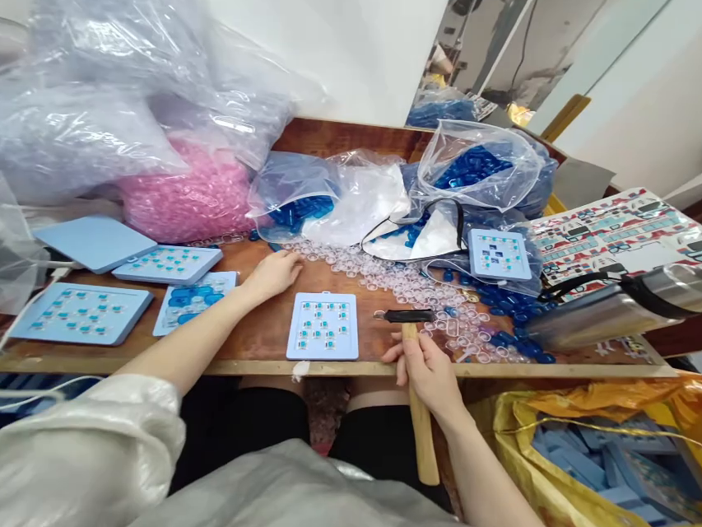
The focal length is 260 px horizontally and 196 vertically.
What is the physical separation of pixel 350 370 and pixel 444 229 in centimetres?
38.6

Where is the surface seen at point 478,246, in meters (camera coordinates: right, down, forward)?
(0.245, -0.044, 0.499)

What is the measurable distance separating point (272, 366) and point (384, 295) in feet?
0.74

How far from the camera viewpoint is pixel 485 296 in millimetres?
489

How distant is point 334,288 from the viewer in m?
0.47

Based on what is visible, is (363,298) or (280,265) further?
(363,298)

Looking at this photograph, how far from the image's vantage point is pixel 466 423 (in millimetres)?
301

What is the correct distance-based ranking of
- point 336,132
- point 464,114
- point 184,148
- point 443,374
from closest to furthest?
1. point 443,374
2. point 184,148
3. point 336,132
4. point 464,114

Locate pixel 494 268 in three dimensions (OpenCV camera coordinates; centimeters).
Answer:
(26.0, 1.2, 47.7)

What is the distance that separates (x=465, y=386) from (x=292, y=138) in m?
0.94

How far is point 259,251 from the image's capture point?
0.51 meters

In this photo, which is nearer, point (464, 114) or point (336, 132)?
point (336, 132)

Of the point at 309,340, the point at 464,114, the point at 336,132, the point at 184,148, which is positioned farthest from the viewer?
the point at 464,114

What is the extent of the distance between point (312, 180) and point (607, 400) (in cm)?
68.0

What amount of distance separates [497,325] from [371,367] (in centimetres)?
24.6

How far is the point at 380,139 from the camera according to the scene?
67.4 centimetres

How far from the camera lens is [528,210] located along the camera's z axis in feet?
1.81

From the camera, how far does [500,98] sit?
4162mm

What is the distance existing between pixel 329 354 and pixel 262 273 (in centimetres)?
17.9

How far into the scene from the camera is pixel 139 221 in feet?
1.43

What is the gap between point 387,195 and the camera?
0.60 m

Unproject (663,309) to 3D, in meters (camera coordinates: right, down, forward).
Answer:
(0.344, 0.067, 0.292)
